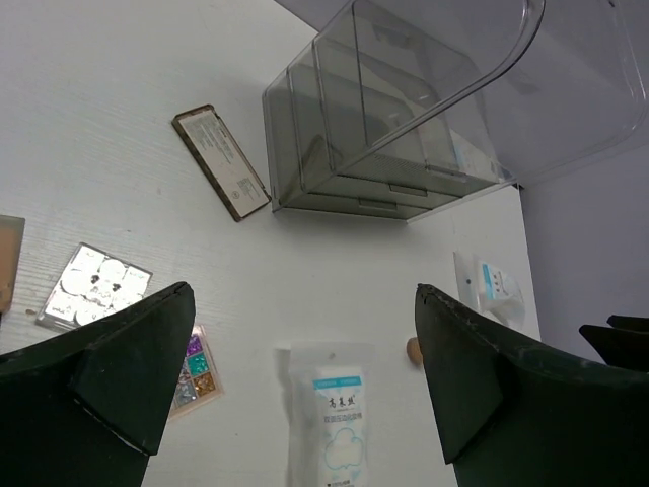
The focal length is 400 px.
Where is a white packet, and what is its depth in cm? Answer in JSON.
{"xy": [330, 426], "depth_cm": 40.3}
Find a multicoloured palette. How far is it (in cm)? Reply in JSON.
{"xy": [200, 367], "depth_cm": 37.0}
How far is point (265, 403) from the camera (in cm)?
40.4
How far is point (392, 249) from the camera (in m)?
0.592
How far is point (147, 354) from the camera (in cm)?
11.0
